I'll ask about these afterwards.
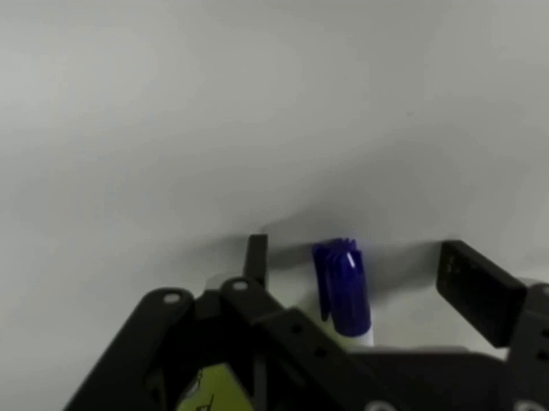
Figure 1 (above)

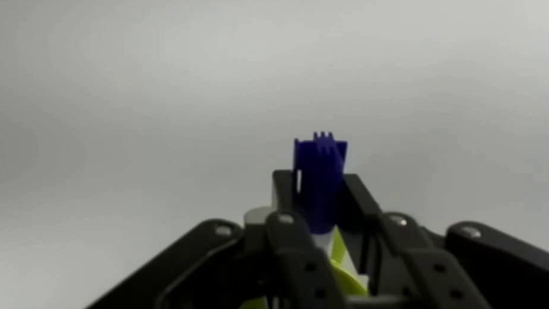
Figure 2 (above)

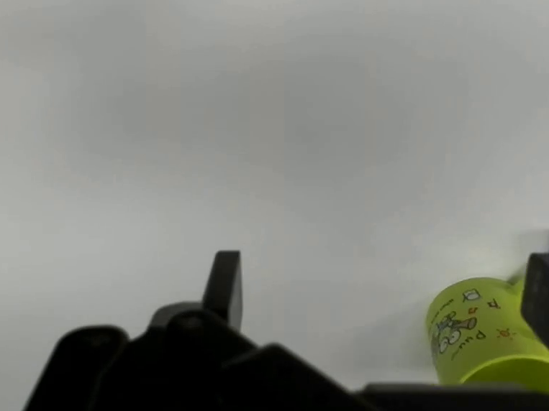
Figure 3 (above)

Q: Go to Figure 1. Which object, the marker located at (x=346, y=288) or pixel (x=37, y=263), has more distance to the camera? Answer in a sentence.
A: Pixel (x=37, y=263) lies farther out.
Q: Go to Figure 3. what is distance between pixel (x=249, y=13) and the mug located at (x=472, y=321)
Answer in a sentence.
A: It's about 26.3 centimeters.
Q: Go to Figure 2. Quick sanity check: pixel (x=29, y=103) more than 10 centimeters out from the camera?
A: yes
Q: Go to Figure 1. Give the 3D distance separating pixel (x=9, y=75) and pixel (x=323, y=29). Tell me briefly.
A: approx 10.9 centimeters
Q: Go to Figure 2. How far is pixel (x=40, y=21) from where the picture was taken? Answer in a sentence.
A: I'd estimate 32.4 centimeters.
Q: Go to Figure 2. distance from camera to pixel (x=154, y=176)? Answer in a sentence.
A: It's 32.2 centimeters away.
